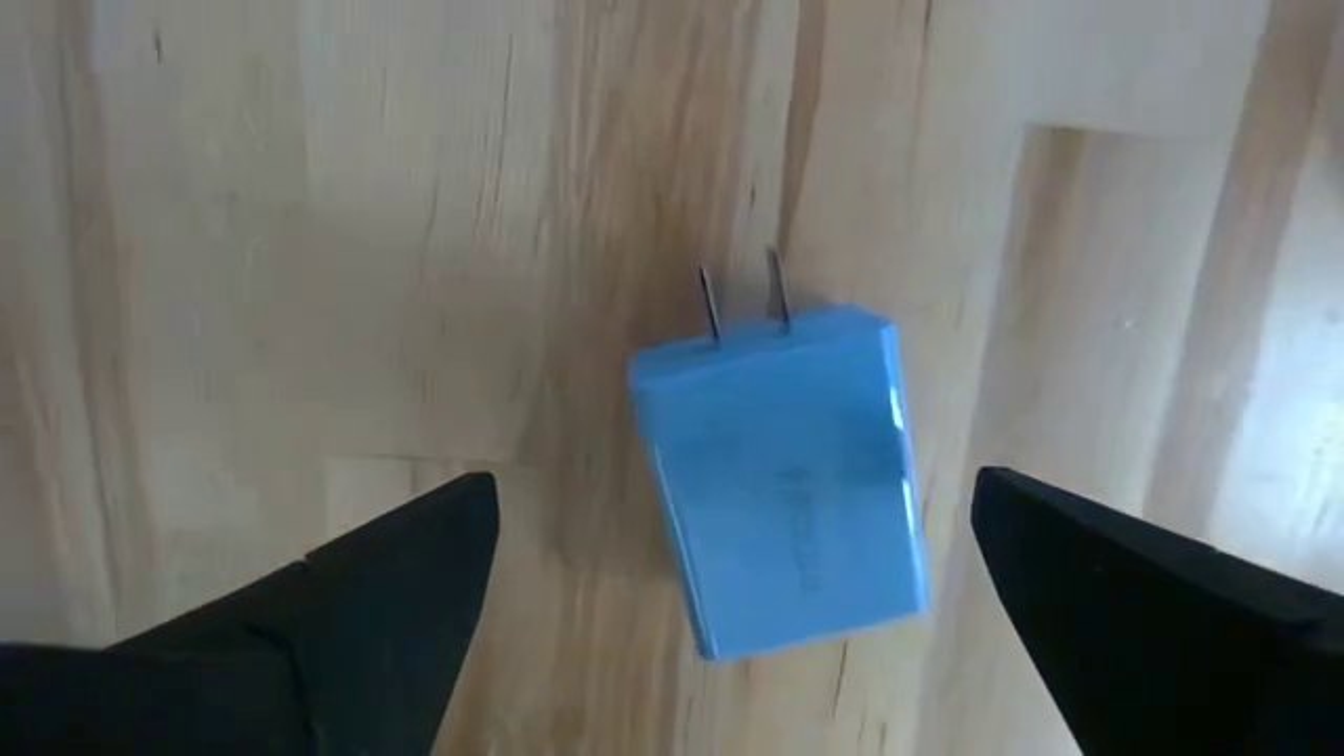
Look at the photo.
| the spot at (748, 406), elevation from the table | 1 inch |
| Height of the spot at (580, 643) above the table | 0 inches |
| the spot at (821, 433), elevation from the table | 1 inch |
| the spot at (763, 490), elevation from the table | 1 inch |
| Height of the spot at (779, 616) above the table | 1 inch |
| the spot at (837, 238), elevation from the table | 0 inches |
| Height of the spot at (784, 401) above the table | 1 inch |
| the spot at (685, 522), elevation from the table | 1 inch |
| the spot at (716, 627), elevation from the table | 1 inch |
